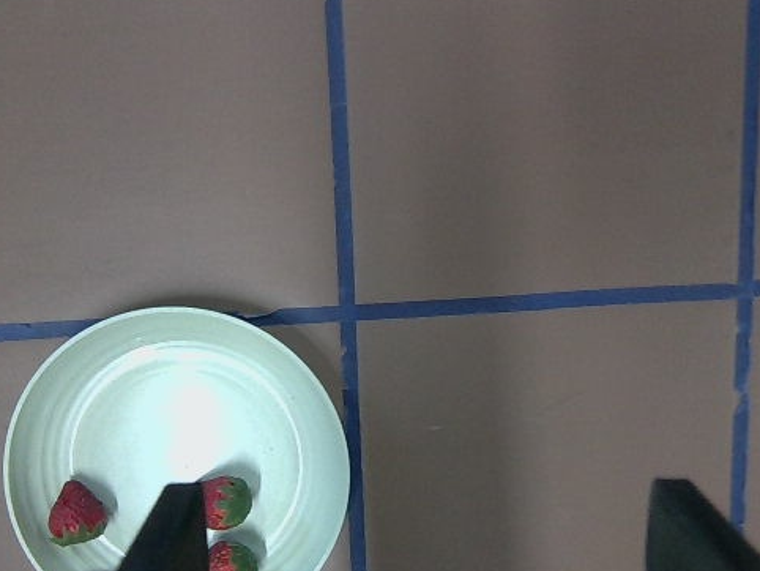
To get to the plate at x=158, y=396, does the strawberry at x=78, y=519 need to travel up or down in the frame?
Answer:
up
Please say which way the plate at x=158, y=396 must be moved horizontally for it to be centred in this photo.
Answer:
right
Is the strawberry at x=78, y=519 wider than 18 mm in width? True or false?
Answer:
True
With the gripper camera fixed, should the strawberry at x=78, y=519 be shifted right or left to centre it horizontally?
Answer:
right
